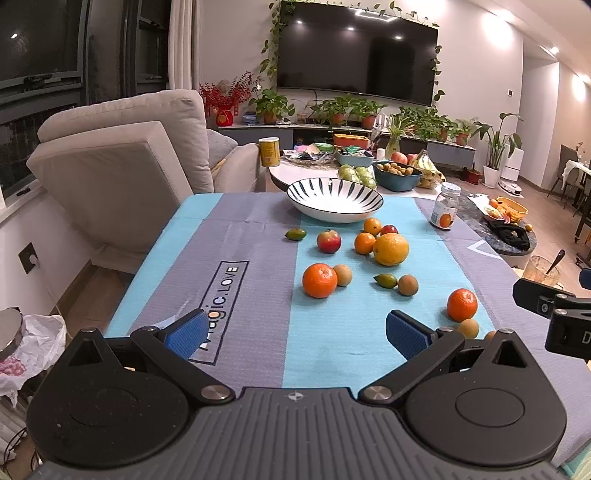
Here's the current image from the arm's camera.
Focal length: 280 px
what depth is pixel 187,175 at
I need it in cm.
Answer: 70 centimetres, roughly.
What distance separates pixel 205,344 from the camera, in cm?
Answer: Maybe 25 centimetres.
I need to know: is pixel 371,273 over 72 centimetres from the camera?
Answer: No.
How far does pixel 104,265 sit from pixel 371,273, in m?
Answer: About 1.06 metres.
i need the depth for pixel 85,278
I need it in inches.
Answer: Looks like 41 inches.
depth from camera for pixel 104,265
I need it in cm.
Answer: Depth: 94 centimetres.
